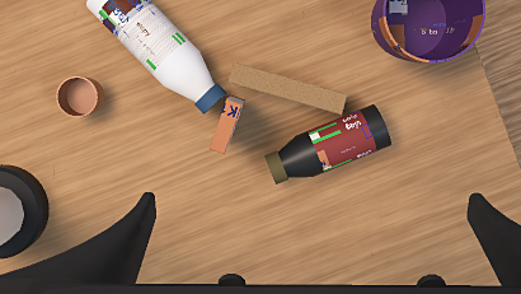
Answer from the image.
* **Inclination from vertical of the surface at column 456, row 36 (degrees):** 4
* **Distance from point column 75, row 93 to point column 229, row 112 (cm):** 18
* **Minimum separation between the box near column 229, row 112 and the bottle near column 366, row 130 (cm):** 4
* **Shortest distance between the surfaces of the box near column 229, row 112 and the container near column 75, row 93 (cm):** 12
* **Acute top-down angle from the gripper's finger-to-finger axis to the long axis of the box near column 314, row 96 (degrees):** 16
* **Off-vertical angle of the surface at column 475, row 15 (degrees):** 2
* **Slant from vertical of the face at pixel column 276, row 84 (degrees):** 90
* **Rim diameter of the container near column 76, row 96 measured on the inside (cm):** 4
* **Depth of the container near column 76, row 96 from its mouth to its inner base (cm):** 2
